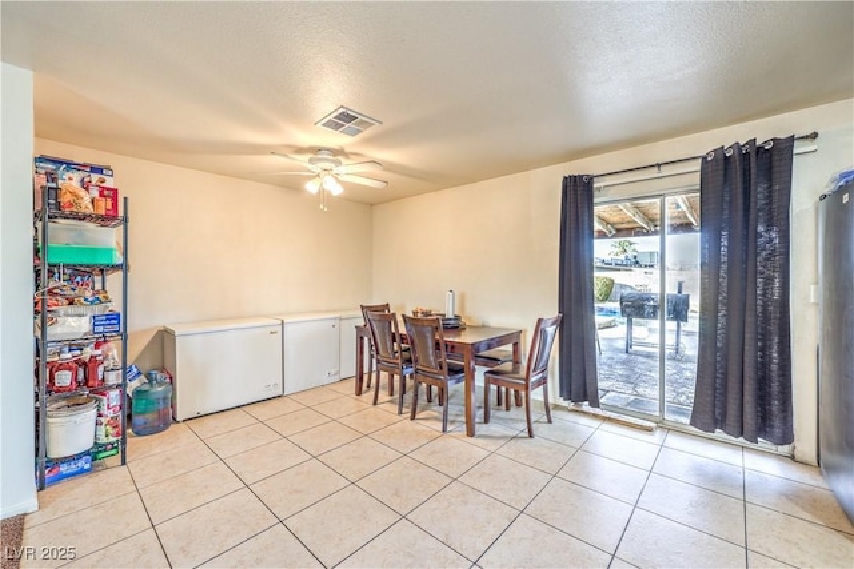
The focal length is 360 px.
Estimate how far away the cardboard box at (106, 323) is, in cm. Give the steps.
Opposite edges: (91, 323), (121, 323)
Physical size ≈ 20.2 cm
Size in pixels = 121 − 91 = 30 px
Depth = focal length × physical size ÷ size in pixels = 360 × 20.2 ÷ 30 = 242.4 cm
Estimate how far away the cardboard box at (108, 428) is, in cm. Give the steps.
Opposite edges: (108, 415), (108, 443)
Physical size ≈ 19.5 cm
Size in pixels = 443 − 415 = 28 px
Depth = focal length × physical size ÷ size in pixels = 360 × 19.5 ÷ 28 = 250.7 cm
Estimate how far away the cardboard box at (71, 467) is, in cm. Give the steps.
Opposite edges: (44, 474), (92, 463)
Physical size ≈ 31.4 cm
Size in pixels = √((92 − 44)² + (474 − 463)²) = 49 px
Depth = focal length × physical size ÷ size in pixels = 360 × 31.4 ÷ 49 = 230.7 cm
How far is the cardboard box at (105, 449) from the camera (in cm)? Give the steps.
Opposite edges: (91, 453), (119, 448)
Physical size ≈ 20.0 cm
Size in pixels = √((119 − 91)² + (453 − 448)²) = 28 px
Depth = focal length × physical size ÷ size in pixels = 360 × 20.0 ÷ 28 = 257.1 cm
